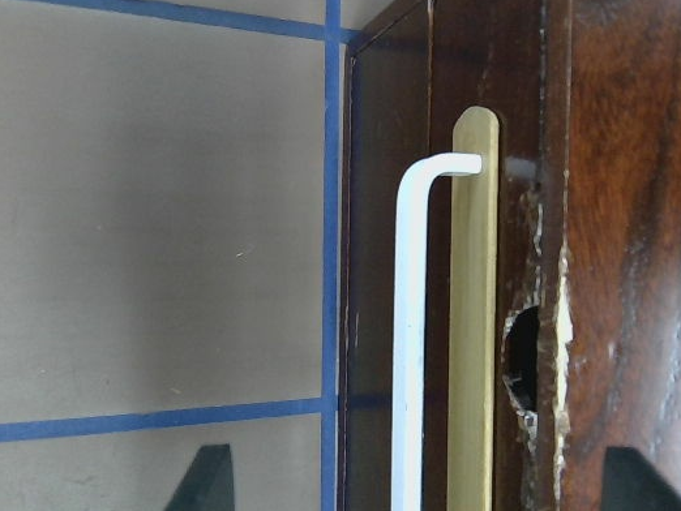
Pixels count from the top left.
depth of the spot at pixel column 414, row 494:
8.9 inches.
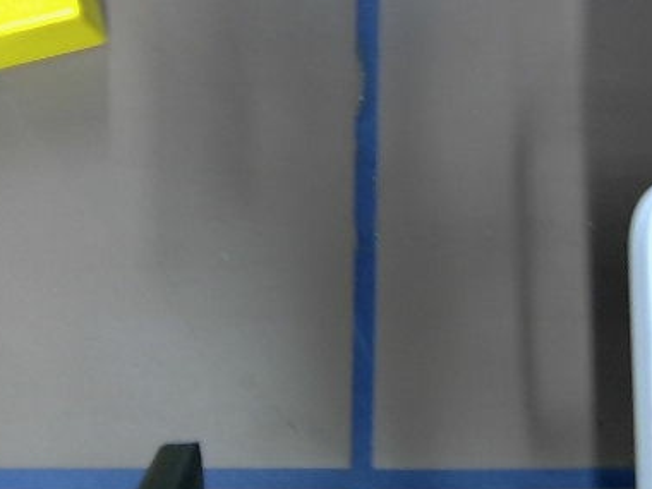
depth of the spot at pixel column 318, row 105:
13.7 inches.
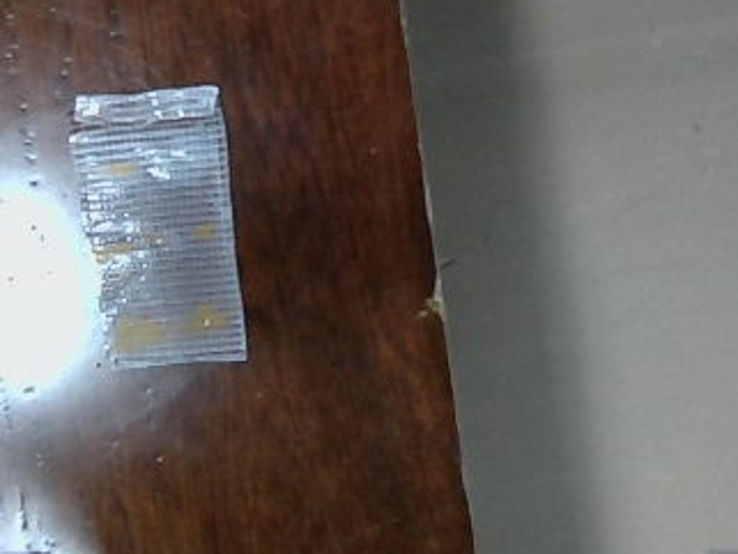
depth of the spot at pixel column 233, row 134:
9.0 inches.
